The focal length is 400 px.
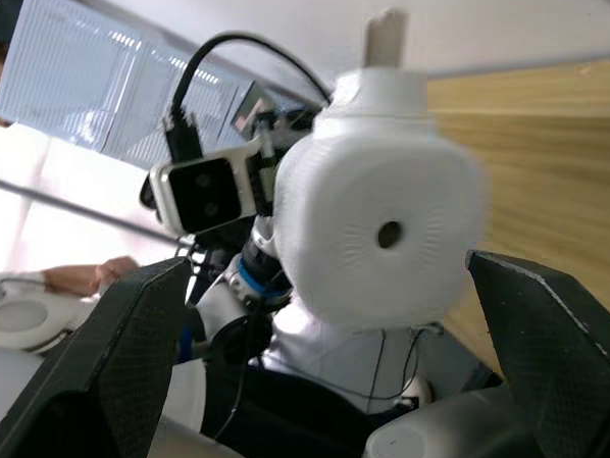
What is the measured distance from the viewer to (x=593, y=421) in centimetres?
6.3

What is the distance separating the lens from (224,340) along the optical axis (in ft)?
1.269

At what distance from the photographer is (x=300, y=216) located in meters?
0.101

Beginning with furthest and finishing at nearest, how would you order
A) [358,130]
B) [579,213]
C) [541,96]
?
1. [541,96]
2. [579,213]
3. [358,130]

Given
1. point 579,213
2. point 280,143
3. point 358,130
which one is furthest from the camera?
point 579,213

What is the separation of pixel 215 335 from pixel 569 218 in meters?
0.333

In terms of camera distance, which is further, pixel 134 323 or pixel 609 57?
pixel 609 57

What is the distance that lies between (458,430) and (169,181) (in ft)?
1.402

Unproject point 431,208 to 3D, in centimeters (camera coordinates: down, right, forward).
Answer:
(-0.5, 3.3, 10.6)

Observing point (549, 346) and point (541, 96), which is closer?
point (549, 346)

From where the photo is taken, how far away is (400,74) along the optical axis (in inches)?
4.23

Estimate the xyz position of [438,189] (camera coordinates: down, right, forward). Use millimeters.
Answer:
(-10, 34, 104)

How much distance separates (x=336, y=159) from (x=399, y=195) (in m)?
0.020

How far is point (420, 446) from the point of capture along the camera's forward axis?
43.1 cm

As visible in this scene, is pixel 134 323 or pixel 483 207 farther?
pixel 483 207

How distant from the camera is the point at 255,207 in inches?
9.79

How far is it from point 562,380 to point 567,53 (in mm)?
438

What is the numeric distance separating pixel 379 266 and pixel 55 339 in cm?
30.3

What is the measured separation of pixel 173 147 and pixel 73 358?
0.184 meters

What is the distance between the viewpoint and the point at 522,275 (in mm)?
83

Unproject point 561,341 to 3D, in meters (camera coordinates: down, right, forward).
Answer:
(0.020, 0.045, 0.070)

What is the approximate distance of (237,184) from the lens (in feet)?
0.793

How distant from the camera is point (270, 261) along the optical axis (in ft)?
1.156
